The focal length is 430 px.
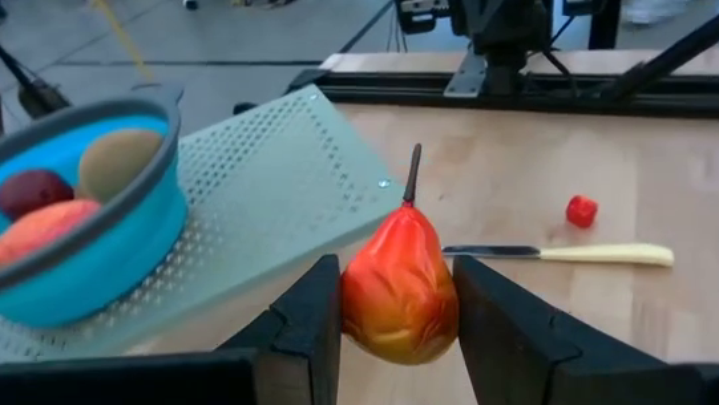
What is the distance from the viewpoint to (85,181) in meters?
0.26

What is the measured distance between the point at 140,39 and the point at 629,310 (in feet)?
16.86

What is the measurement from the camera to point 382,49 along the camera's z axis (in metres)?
2.92

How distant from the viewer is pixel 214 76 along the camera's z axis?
129.35 inches

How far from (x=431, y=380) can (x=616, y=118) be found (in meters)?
0.42

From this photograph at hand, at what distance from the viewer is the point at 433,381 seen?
1.167ft

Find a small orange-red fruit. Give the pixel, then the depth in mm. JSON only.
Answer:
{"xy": [396, 300], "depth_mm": 87}

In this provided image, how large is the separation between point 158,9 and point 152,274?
5847 millimetres

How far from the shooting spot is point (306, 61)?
3.08 metres

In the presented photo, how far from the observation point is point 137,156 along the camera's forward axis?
26.2cm

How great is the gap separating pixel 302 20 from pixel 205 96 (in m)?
1.25

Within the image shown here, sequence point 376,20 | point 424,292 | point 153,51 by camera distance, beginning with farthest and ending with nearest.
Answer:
point 153,51 > point 376,20 > point 424,292

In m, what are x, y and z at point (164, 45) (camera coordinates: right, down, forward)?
(-1.885, -1.515, 4.103)

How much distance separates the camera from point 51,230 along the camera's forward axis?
0.27 m

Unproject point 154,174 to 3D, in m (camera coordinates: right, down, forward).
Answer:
(-0.122, -0.017, 0.256)

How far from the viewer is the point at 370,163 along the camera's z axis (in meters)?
0.34

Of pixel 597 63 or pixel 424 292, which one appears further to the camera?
pixel 597 63

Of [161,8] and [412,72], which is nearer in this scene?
[412,72]
